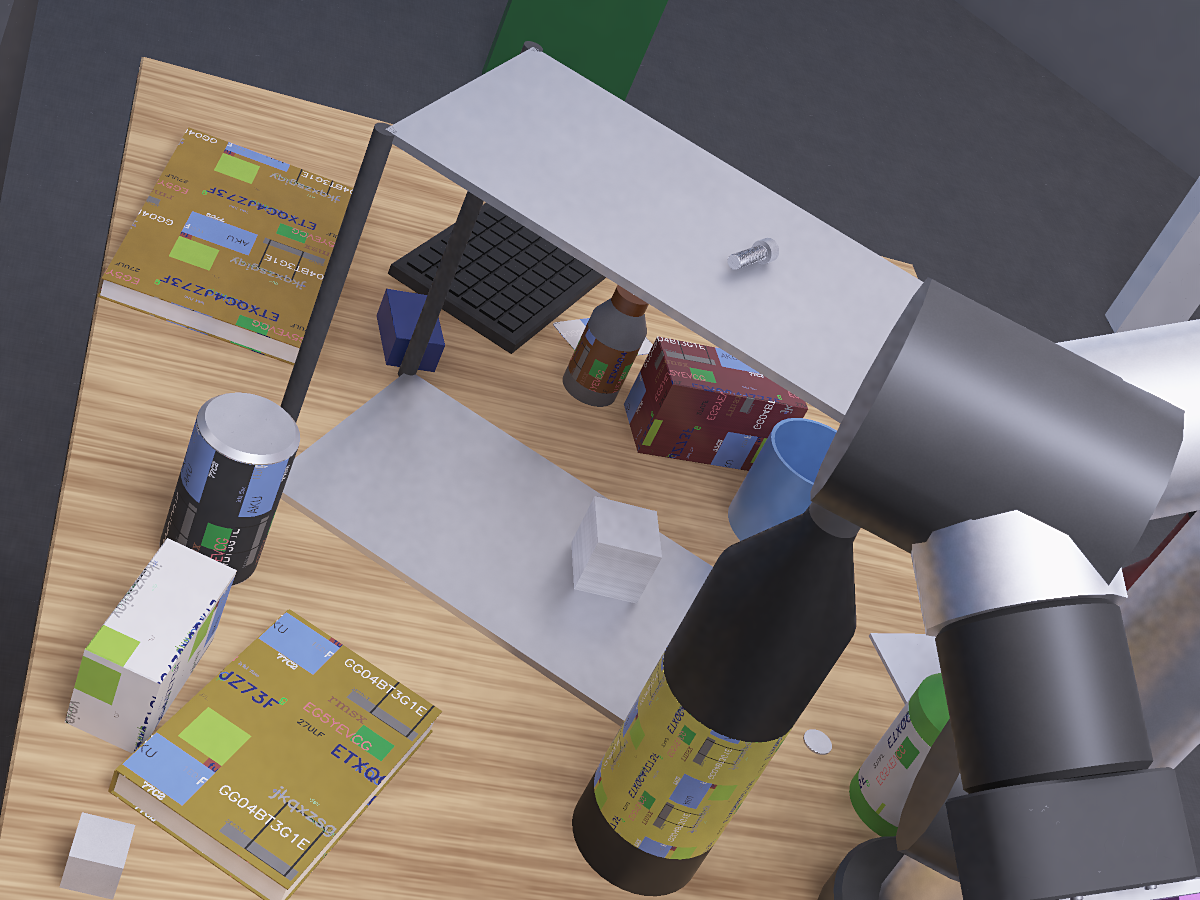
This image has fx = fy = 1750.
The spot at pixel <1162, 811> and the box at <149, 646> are 0.59 m apart.
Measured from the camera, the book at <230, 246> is 1.41 m away.
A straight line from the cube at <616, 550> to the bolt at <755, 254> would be 0.27 m long.
